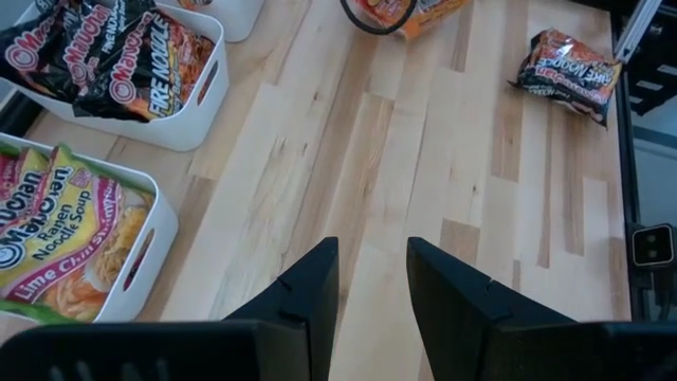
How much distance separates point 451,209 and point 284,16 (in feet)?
1.188

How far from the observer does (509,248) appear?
0.402m

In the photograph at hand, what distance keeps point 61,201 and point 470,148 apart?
43.6 cm

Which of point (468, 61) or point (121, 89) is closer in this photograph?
point (121, 89)

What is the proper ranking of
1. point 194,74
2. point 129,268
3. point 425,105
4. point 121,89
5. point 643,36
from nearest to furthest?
point 129,268 → point 121,89 → point 194,74 → point 425,105 → point 643,36

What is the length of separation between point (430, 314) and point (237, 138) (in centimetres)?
37.9

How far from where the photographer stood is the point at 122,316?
299mm

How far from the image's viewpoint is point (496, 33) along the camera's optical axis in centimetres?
53.0

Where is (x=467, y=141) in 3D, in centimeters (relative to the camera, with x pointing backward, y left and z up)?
(-45.1, -16.5, 6.9)

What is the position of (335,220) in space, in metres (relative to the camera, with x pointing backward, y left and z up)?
(-0.393, 0.007, -0.031)

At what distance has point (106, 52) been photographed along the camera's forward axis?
0.313 metres

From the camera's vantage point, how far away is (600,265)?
0.406 m

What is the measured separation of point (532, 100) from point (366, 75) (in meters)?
0.242

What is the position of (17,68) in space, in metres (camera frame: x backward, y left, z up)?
(-0.321, 0.306, 0.118)

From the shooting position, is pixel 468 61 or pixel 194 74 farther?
pixel 468 61

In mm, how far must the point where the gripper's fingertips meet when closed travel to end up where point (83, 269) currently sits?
267

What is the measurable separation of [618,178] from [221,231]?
1.681 feet

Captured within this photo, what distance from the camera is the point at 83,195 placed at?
280 mm

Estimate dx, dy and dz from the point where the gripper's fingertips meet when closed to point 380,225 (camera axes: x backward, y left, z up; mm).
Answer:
(-286, -34, -18)

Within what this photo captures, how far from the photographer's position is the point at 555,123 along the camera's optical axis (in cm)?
47.7

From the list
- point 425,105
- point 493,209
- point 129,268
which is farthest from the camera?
point 425,105

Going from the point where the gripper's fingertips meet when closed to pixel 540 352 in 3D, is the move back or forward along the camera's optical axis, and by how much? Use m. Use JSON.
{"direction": "back", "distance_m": 0.064}

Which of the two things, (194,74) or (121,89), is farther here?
(194,74)

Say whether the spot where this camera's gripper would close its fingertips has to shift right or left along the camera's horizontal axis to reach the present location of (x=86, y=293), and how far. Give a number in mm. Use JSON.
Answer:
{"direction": "left", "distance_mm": 211}

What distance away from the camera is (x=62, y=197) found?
10.83 inches

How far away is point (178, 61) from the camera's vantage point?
1.202 feet

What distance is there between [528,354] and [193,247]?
36.9cm
